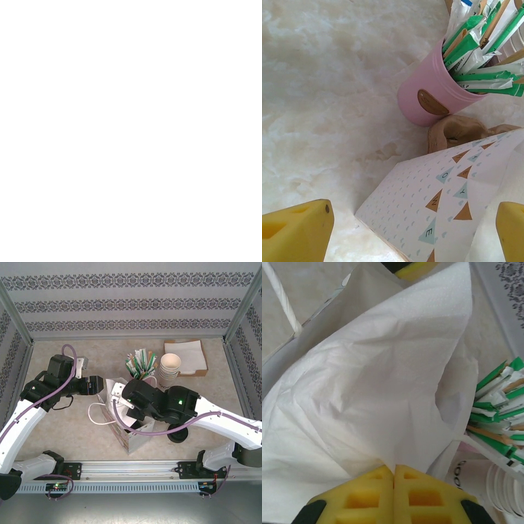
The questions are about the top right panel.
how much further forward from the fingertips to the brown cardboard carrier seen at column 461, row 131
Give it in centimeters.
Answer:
About 26.5 cm.
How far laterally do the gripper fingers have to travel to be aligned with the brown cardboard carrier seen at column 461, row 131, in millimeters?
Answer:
79 mm to the right.
